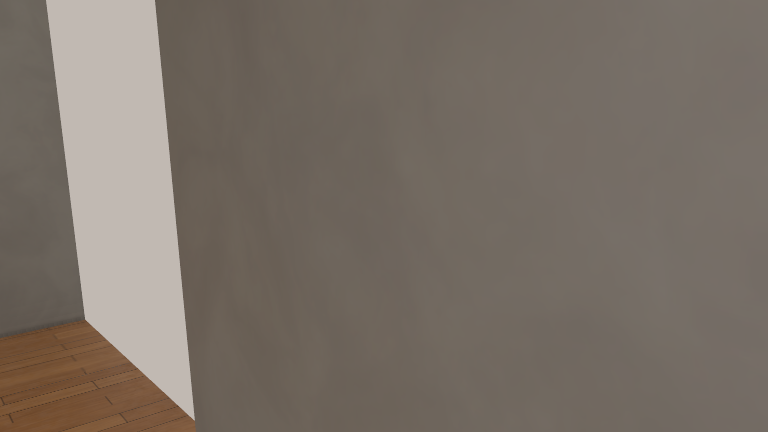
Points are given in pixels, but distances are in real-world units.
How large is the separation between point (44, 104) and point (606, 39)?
4.700m

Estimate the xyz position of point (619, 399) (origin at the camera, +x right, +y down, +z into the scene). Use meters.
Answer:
(0.237, 0.185, 0.663)

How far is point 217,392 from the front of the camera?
5.065ft

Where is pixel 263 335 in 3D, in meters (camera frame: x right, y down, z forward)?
(-0.239, 0.237, 1.302)

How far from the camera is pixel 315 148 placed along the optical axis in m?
1.054

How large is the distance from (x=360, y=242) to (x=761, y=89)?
593 millimetres

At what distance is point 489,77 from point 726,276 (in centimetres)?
32.5

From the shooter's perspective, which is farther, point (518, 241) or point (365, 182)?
point (365, 182)

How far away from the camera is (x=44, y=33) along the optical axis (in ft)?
14.684

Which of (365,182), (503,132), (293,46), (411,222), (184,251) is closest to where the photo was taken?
(503,132)

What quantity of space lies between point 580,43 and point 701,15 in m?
0.119

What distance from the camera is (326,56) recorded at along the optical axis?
99.3cm

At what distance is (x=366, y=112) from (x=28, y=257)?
4.408 meters

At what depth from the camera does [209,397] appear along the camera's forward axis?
1.591 m

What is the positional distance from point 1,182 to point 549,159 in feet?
15.202

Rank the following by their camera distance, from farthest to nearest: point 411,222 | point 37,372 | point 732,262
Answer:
1. point 37,372
2. point 411,222
3. point 732,262

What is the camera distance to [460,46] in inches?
30.32

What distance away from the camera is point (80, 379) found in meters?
3.772

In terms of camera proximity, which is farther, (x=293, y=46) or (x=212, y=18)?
(x=212, y=18)

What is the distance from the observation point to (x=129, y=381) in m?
3.718

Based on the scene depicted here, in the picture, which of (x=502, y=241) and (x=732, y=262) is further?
(x=502, y=241)

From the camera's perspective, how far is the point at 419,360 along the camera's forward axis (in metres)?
0.914

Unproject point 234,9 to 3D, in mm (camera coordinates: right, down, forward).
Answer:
(-275, -380, 1210)
